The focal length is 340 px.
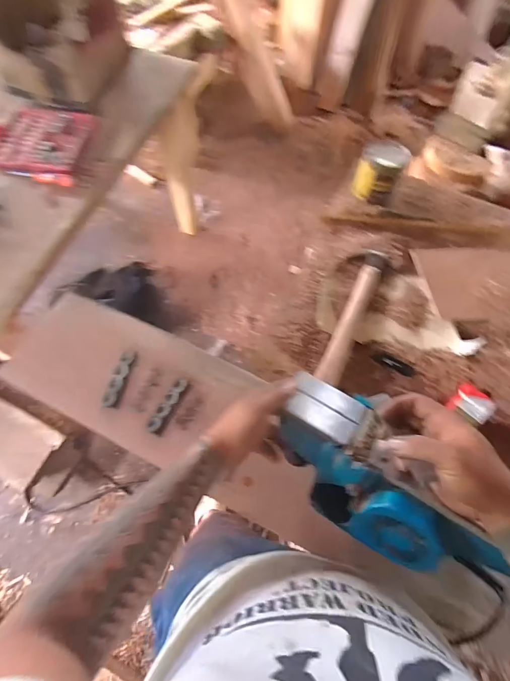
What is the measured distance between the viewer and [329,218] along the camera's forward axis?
0.931m

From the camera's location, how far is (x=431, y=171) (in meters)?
2.004

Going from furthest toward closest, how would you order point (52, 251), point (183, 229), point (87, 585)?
point (183, 229) > point (52, 251) > point (87, 585)

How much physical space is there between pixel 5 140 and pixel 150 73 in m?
0.607

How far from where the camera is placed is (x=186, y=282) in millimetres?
1951

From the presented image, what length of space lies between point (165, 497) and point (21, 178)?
1.065m

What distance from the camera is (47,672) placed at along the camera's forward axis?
0.299 metres

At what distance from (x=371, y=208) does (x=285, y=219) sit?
3.976 feet

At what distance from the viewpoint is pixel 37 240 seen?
0.893 meters

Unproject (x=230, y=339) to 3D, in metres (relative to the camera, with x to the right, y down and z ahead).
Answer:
(-0.125, -0.004, 1.710)

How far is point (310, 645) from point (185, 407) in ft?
1.301

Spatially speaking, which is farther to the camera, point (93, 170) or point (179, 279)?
point (179, 279)

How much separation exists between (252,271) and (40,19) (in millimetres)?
1194

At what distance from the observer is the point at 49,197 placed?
0.961 metres

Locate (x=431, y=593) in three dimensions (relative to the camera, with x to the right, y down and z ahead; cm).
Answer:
(26.7, 38.2, 51.5)

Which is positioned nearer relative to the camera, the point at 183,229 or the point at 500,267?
the point at 500,267

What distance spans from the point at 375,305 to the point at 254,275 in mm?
1118

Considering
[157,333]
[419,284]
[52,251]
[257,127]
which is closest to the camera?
[157,333]

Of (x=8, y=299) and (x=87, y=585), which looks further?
(x=8, y=299)

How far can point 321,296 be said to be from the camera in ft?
2.654

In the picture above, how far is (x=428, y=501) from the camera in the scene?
0.391 m

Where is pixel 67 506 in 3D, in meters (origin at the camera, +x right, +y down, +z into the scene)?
(-0.745, 0.659, 1.355)

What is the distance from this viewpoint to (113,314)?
0.701 metres
